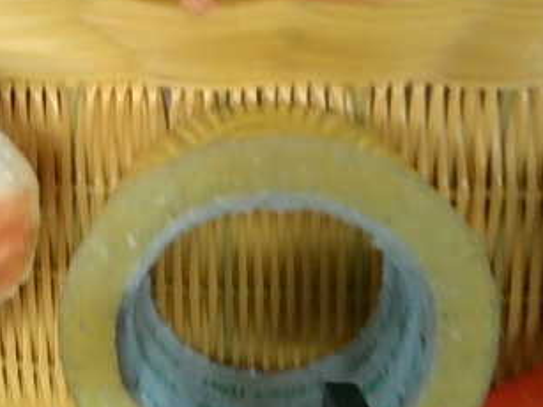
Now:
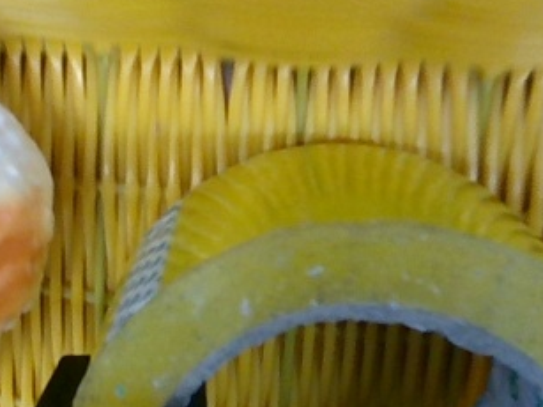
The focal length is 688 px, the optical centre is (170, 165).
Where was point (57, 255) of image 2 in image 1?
[46, 242]
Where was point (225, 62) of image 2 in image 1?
[163, 89]
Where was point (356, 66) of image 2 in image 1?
[260, 86]
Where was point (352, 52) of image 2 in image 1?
[254, 77]
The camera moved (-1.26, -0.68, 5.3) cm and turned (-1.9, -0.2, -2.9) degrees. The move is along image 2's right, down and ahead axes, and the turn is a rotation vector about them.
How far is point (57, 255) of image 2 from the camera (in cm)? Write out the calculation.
In image 1: (46, 242)
Lens distortion: small
Corrected for the turn = (46, 242) rotated by (1.9, 0.2, 2.9) degrees = (46, 213)
Disparity in y = 213 - 255 = -42 px
Pixels from centre = 213 - 165 = 48 px
Depth = (focal length · move down - pixels from centre · move ahead) / disparity = (688 · (-0.68) - 48 · 5.3) / (-42) = (-467.84 - 254.4) / (-42) = -722.24 / (-42) = 17.2 cm
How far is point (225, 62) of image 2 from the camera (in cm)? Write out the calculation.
In image 1: (163, 89)
Lens distortion: small
Corrected for the turn = (163, 89) rotated by (1.9, 0.2, 2.9) degrees = (170, 66)
Disparity in x = 170 - 225 = -55 px
Pixels from centre = 170 - 170 = 0 px
Depth = (focal length · move right - pixels from centre · move ahead) / disparity = (688 · (-1.26) - 0 · 5.3) / (-55) = (-866.88 - 0) / (-55) = -866.88 / (-55) = 15.8 cm
